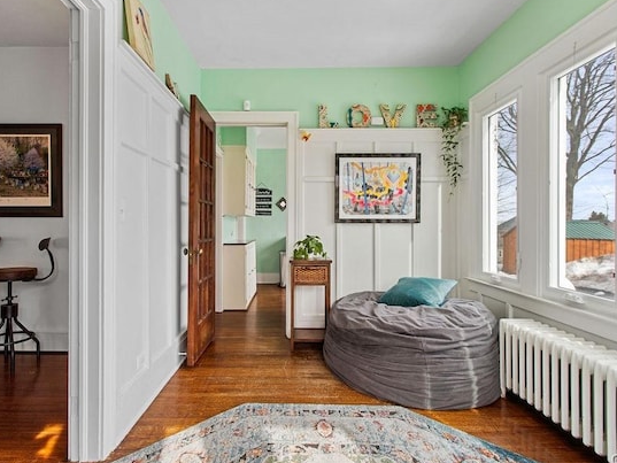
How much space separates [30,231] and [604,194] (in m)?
4.39

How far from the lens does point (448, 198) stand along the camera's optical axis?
3875 millimetres

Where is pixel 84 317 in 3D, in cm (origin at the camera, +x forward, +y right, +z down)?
(175, -111, 43)

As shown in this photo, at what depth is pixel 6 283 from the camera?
3.23m

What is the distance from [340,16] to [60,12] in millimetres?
2164

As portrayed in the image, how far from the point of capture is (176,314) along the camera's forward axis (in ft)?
9.83

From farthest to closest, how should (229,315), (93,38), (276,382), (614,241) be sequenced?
(229,315) > (276,382) > (614,241) > (93,38)

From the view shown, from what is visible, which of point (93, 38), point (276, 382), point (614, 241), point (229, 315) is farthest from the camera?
point (229, 315)

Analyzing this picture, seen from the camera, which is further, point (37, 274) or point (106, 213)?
point (37, 274)

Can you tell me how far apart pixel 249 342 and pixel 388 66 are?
124 inches

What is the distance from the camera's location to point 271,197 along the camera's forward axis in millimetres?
7625

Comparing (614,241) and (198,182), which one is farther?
(198,182)

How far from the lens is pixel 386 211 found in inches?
150

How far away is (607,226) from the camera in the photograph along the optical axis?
6.93 ft

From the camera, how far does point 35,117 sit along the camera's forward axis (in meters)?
3.24

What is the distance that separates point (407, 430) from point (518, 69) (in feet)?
8.78

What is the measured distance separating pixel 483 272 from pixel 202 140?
2.82 metres

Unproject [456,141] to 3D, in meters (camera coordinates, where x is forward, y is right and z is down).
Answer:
(3.80, 1.50, -0.91)

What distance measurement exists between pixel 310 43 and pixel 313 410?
2.98 meters

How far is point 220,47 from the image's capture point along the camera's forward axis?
331cm

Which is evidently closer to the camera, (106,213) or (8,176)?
(106,213)

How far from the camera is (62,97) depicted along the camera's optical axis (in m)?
3.26

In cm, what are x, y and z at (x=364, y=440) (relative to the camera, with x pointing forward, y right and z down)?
(199, 30, 113)
